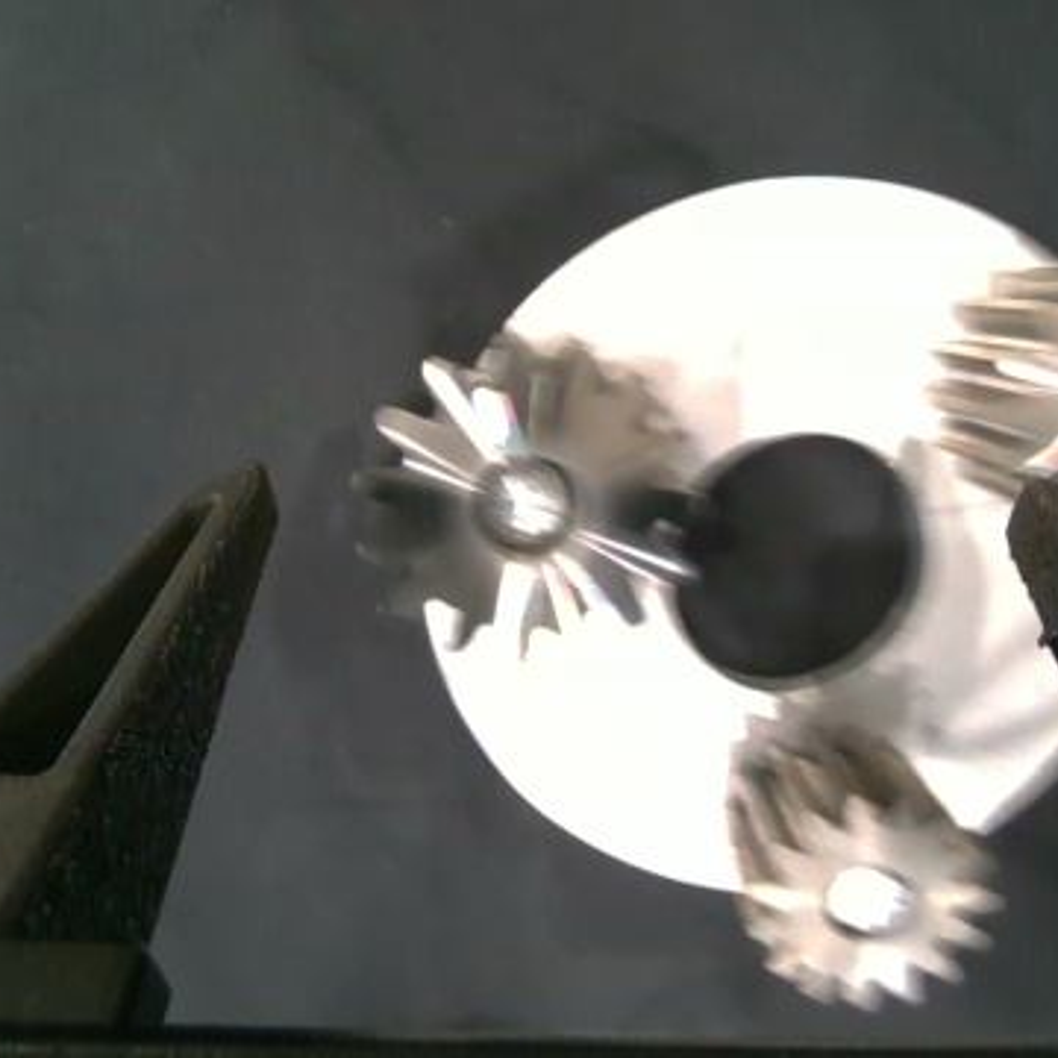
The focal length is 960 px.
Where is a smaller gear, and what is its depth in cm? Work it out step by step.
Location: (862, 865)
Endpoints: (848, 730), (882, 995)
Apparent span = sqrt((882 - 848)^2 + (995 - 730)^2) = 267 px
Physical span: about 4.8 cm
Depth = focal length * physical span / apparent span = 960 * 4.8 / 267 = 17.3 cm
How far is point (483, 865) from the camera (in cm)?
20.3
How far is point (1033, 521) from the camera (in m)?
0.119
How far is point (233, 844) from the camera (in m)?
0.199
